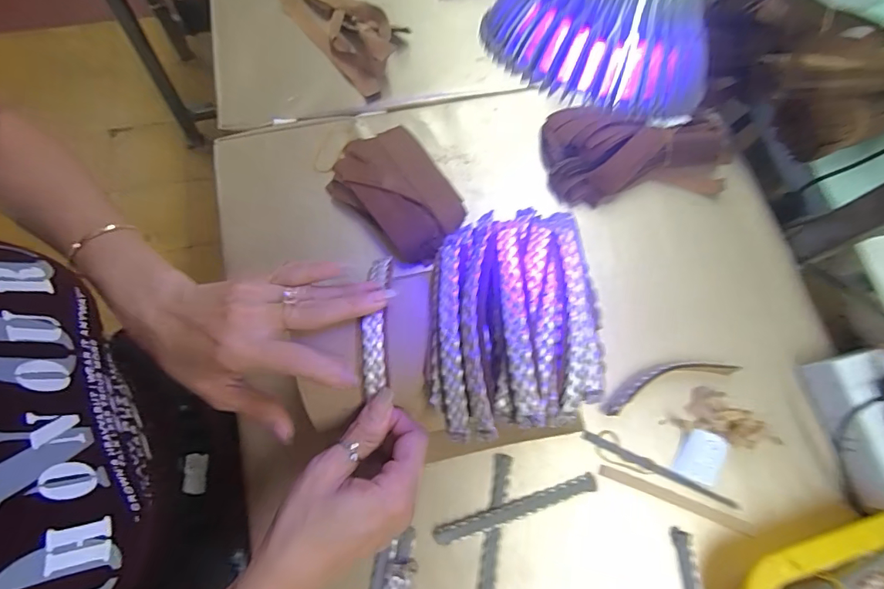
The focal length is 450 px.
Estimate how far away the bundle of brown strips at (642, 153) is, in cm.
44.1
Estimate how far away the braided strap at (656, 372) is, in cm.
39.5
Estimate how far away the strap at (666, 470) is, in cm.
37.8
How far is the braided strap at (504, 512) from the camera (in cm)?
35.9
